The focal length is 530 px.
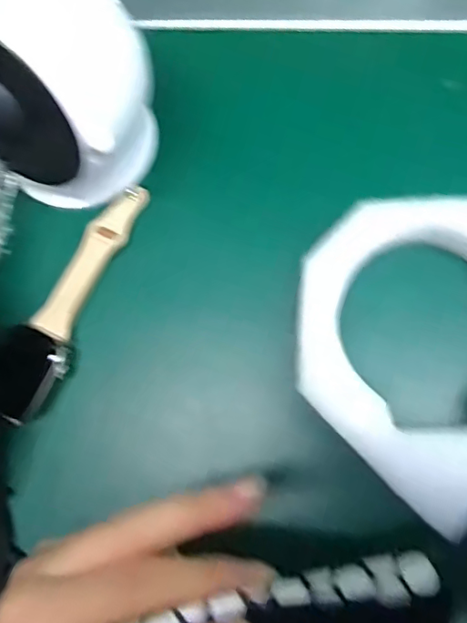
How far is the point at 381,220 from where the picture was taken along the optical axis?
9.87 inches

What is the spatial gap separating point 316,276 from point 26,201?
17.1cm

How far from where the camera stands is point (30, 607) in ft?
0.624

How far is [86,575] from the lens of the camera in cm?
19.5

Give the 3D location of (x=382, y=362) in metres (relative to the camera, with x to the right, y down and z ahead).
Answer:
(0.077, 0.022, 0.279)

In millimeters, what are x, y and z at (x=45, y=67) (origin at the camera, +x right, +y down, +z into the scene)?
(-75, -99, 202)

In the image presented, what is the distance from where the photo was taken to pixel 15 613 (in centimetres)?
19.0

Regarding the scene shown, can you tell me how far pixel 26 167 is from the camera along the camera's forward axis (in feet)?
0.858

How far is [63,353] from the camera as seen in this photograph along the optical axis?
10.98 inches

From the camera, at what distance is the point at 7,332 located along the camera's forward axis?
29.7cm

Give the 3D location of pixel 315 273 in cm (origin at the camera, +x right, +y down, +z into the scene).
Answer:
(3.9, -2.1, 25.0)

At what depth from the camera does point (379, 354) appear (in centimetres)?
27.9

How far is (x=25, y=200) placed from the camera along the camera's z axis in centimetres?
30.1
